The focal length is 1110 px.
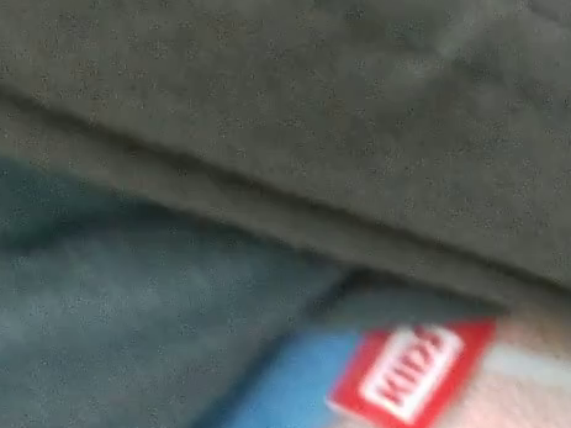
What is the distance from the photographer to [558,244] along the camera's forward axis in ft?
0.362

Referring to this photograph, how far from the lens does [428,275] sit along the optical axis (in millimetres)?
109

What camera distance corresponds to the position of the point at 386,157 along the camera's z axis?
0.358ft

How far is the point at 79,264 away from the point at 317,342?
0.080ft

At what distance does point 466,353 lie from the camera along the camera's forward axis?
11.4 cm

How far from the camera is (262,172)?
107mm

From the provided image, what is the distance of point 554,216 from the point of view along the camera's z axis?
0.111 m

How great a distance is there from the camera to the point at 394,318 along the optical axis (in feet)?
0.373

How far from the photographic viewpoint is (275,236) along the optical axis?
107mm

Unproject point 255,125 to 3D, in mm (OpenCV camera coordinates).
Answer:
(-3, -8, 108)

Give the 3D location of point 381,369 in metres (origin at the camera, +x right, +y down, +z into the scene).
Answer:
(0.010, 0.016, 0.114)

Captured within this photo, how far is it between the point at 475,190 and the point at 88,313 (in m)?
0.039

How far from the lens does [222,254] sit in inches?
4.29

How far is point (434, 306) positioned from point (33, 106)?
0.043m

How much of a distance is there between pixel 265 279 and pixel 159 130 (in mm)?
17

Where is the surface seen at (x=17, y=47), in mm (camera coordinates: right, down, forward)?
(-23, -15, 104)

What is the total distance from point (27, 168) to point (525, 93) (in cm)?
4.9

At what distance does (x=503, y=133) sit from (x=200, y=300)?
0.112 feet
